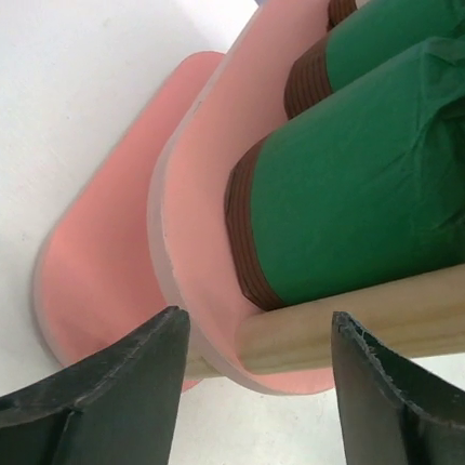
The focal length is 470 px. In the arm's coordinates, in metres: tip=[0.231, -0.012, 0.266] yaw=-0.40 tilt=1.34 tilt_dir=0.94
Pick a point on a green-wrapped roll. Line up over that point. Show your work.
Green-wrapped roll: pixel (375, 189)
Going straight down, the gripper lands at: (14, 381)
Gap right in the image ≈ 0.034 m
Gap up in the image ≈ 0.050 m
Image right, in the arm's axes = (cos(yaw), sin(yaw)) = (cos(-0.40), sin(-0.40)) = (0.921, -0.389)
Image up, in the arm's axes = (-sin(yaw), cos(yaw)) = (0.389, 0.921)
Move = gap right × image right + gap up × image up = 0.034 × (0.921, -0.389) + 0.050 × (0.389, 0.921) = (0.051, 0.033) m
Target = tip + move = (0.231, -0.012) + (0.051, 0.033) = (0.282, 0.021) m
Length of the move = √(0.051² + 0.033²) = 0.061 m
Lined up before moving (within 0.02 m)? 0.061 ≥ 0.02, so no
